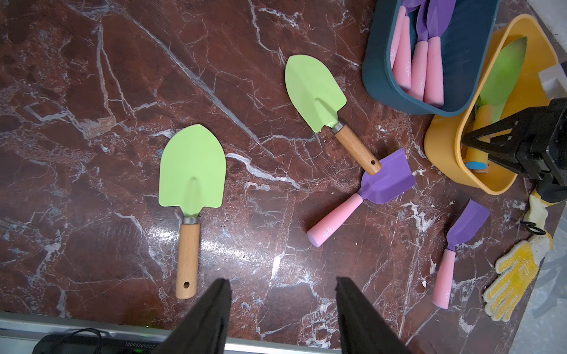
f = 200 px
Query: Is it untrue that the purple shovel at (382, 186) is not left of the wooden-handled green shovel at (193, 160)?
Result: no
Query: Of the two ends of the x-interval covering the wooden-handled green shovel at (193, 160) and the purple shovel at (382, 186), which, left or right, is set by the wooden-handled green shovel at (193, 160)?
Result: left
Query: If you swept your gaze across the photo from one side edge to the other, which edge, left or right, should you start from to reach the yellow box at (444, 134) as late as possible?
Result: left
